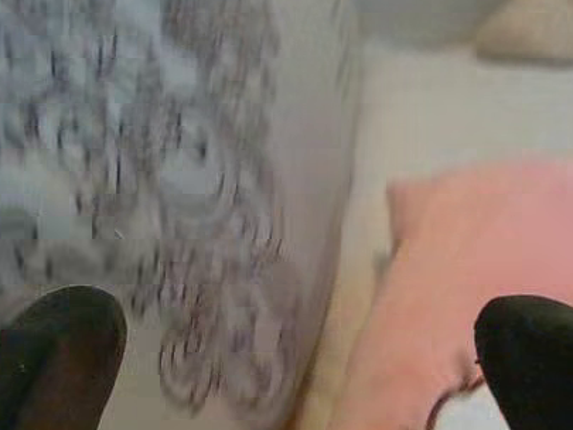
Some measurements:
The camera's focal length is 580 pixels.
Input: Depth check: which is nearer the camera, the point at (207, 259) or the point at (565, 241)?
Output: the point at (207, 259)
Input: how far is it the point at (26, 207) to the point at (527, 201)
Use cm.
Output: around 27.4 centimetres
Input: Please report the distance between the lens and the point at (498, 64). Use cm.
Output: around 101.0 centimetres
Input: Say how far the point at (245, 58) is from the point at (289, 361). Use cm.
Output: around 16.7 centimetres
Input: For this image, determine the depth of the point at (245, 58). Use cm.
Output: around 32.9 centimetres
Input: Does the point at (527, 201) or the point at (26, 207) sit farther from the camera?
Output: the point at (527, 201)
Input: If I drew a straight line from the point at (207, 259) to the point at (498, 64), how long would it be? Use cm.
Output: around 91.5 centimetres
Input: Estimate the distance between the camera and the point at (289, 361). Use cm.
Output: around 28.6 centimetres
